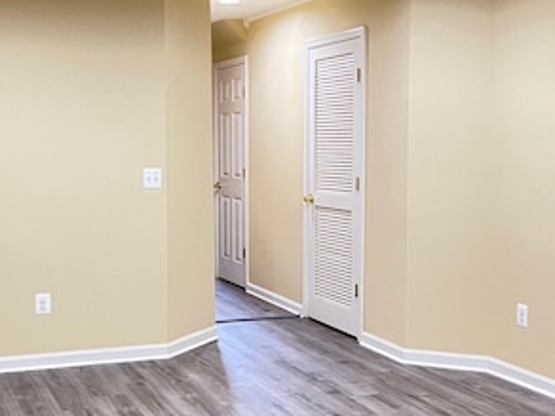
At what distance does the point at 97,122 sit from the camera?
4936 mm

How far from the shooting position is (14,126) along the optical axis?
474cm

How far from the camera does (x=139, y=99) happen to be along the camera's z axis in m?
5.03

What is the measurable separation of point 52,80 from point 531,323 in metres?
2.98

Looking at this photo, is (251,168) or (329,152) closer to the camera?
(329,152)

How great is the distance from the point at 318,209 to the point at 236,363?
1487 millimetres

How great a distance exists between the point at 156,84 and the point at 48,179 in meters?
0.86

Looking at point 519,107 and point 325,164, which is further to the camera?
point 325,164

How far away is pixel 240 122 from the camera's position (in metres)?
7.39

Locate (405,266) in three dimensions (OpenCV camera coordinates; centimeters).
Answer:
(74, 34, 507)

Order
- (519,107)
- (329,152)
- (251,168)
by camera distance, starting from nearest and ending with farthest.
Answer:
1. (519,107)
2. (329,152)
3. (251,168)

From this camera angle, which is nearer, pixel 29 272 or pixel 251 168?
pixel 29 272

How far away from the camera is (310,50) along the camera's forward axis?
20.1 ft

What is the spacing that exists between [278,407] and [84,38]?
2.36 m

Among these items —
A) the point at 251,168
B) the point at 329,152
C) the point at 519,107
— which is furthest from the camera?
the point at 251,168

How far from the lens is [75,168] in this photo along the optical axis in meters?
4.90

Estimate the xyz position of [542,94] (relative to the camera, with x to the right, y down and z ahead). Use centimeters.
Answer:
(138, -60, 460)

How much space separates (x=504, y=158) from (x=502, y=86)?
0.40 m

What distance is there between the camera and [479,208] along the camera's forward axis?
196 inches

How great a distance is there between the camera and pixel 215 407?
4.28m

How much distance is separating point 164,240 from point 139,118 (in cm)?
75

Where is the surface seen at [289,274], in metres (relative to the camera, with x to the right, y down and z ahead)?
(0.09, 0.52, 6.66)

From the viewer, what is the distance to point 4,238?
4762 millimetres
